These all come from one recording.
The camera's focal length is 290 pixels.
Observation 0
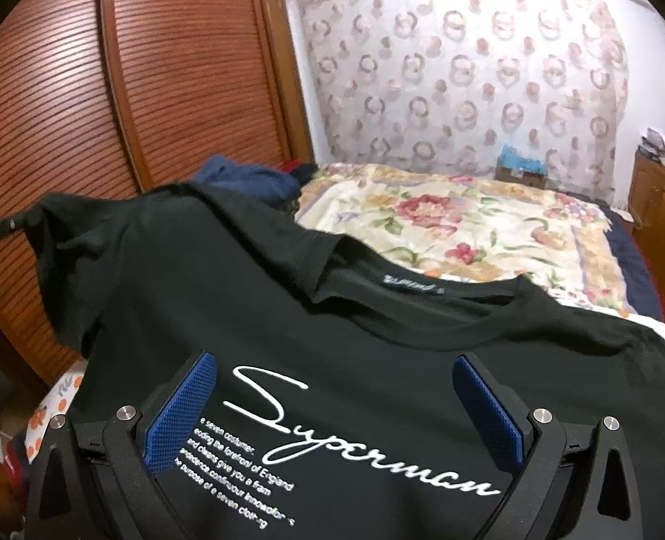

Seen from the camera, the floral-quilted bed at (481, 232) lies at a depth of 82.7 centimeters.
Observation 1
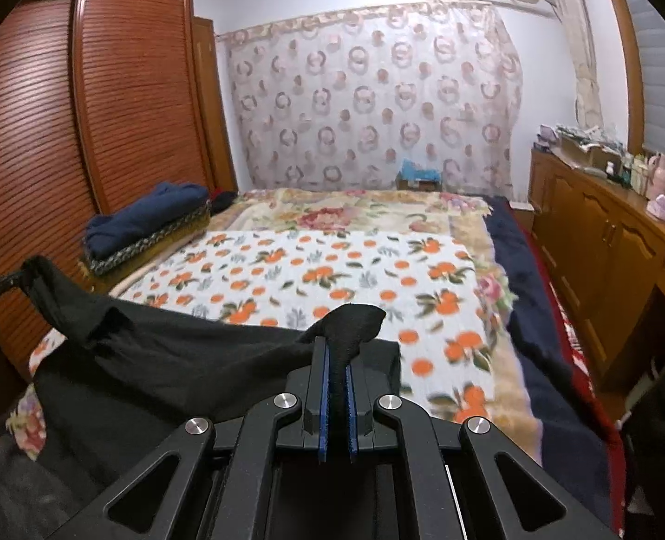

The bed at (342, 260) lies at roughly 43.0 centimeters from the camera.
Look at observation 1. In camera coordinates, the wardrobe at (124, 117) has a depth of 82.0 centimeters.
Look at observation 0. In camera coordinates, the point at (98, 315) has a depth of 20.2 centimeters.
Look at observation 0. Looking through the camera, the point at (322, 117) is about 202.8 centimeters away.
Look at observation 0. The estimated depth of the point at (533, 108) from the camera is 124.2 centimeters.
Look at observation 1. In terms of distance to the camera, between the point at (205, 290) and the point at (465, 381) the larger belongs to the point at (205, 290).
